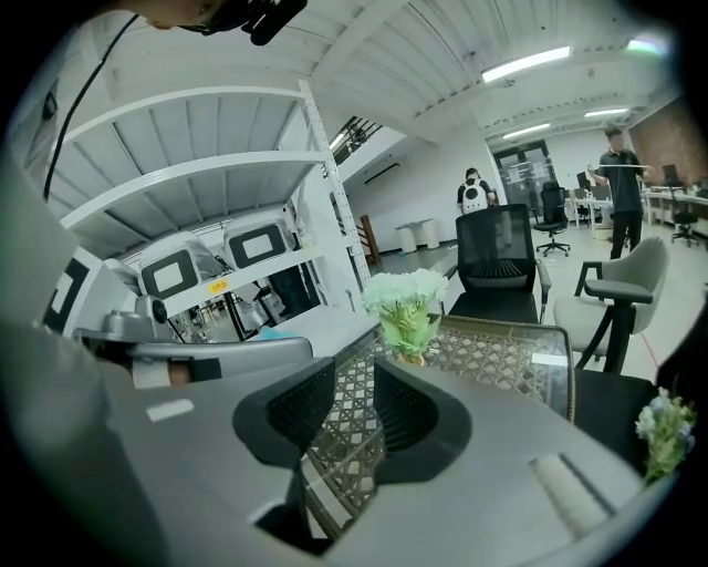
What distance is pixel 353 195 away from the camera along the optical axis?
472.0cm

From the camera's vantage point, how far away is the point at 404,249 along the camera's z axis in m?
3.88

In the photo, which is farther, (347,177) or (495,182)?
(347,177)

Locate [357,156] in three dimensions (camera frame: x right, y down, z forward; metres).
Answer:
(0.070, -2.794, 3.290)

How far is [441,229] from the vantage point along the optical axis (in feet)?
11.20

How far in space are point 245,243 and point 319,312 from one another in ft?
2.10

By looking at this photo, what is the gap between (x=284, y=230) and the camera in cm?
72.7

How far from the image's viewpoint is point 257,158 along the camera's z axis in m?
0.49

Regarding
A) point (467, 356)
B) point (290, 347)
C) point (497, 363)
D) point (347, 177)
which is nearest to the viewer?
point (290, 347)

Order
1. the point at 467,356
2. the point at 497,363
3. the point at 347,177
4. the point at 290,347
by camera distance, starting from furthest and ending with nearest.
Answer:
the point at 347,177, the point at 467,356, the point at 497,363, the point at 290,347

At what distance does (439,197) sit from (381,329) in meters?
3.69

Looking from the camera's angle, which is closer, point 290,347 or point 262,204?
point 290,347

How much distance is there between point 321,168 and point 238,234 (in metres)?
0.85

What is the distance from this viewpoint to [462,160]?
8.530 feet

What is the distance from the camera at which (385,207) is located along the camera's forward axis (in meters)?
4.20

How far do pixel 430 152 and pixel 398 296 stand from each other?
13.861 feet

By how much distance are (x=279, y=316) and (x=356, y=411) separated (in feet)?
8.16

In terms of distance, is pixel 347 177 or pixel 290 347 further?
pixel 347 177

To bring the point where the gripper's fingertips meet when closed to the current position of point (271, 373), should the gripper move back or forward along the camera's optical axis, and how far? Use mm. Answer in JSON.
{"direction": "back", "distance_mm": 34}

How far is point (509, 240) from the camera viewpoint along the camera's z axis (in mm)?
750

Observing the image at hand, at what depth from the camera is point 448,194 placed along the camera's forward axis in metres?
3.05

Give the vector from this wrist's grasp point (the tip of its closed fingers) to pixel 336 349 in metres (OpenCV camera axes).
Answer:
(-0.064, 0.221, 0.523)

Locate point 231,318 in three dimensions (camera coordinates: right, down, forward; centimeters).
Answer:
(-148.9, 46.4, 173.6)

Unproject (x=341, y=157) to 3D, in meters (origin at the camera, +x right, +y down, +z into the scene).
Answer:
(-0.360, -3.259, 3.876)

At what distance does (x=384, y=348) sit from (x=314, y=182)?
3.776ft

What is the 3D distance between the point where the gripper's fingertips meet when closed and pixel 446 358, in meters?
0.41

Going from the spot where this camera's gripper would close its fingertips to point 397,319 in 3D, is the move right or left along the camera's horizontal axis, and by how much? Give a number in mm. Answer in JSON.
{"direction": "right", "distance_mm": 74}
